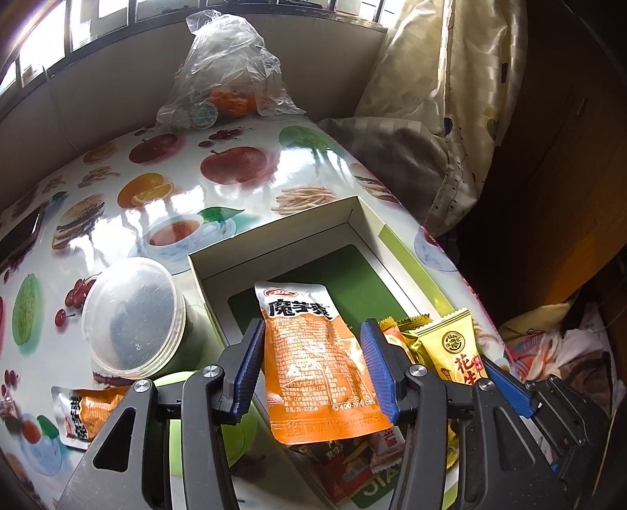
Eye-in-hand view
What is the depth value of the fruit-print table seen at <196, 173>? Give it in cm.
Estimated at 24.8 cm.

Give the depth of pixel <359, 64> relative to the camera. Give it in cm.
Looks like 44.5 cm.

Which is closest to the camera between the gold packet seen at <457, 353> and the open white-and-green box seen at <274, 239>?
It looks like the gold packet is nearer.

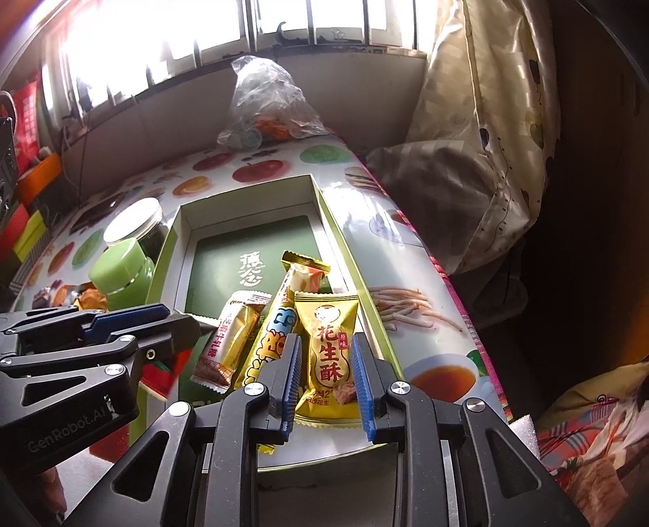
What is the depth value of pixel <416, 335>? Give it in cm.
Estimated at 15.0 cm.

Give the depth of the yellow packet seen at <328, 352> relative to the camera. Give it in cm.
Looks like 12.5 cm.

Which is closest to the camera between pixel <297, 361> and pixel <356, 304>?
It looks like pixel <297, 361> is nearer.

